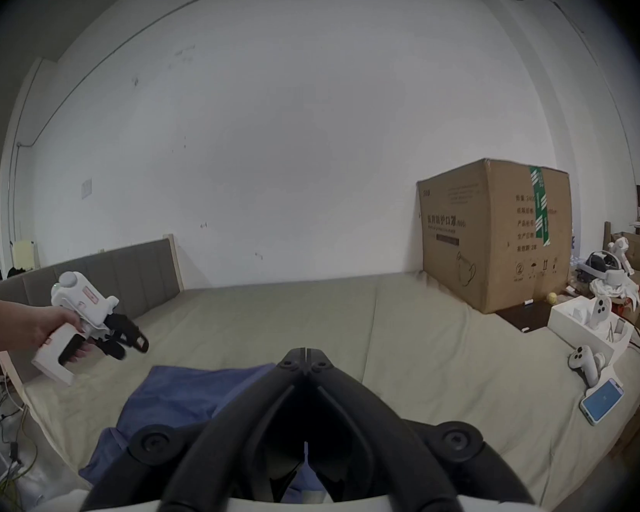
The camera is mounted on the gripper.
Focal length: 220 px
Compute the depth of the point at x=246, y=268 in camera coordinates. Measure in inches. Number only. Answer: 48.7
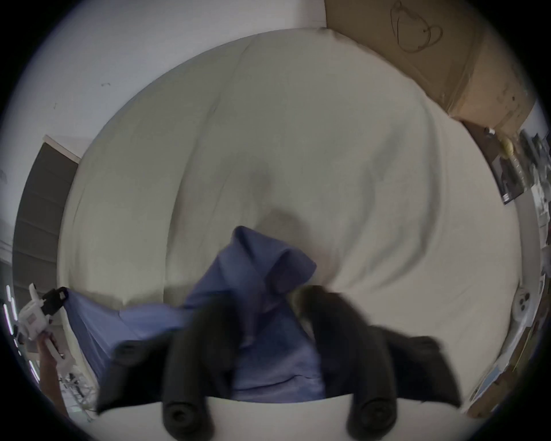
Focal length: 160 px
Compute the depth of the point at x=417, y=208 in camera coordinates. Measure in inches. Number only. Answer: 4.1
